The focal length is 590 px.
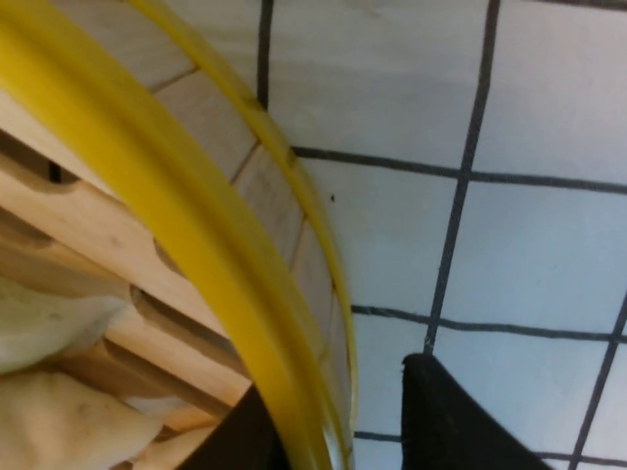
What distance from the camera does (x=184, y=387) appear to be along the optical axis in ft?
0.447

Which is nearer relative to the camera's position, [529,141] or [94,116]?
[94,116]

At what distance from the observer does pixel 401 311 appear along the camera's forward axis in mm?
155

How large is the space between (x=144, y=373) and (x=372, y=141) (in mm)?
74

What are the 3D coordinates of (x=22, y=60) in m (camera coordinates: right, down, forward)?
(-0.033, -0.020, 0.069)

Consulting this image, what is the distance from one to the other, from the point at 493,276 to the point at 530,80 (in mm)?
49

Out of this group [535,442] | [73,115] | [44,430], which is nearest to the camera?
[73,115]

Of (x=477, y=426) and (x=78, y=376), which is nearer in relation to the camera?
(x=477, y=426)

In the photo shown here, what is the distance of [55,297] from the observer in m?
0.120

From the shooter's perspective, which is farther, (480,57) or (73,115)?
(480,57)

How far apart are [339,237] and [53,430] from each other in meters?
0.076

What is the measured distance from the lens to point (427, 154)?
13.9 centimetres

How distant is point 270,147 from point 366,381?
0.237 feet

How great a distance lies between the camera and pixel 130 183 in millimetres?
75

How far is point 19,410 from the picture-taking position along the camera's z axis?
12.3cm

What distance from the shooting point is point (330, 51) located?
13.1 cm

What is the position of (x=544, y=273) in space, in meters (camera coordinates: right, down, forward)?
(0.058, 0.010, 0.148)

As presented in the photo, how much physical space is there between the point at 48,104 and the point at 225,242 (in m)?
0.027

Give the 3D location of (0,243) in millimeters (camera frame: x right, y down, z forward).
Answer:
(-64, 2, 123)

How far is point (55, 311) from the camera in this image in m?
0.118

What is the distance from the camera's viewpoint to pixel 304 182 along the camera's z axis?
13.9cm

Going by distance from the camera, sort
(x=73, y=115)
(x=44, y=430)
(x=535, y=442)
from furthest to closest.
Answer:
(x=535, y=442)
(x=44, y=430)
(x=73, y=115)

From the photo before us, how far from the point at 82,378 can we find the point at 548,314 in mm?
115
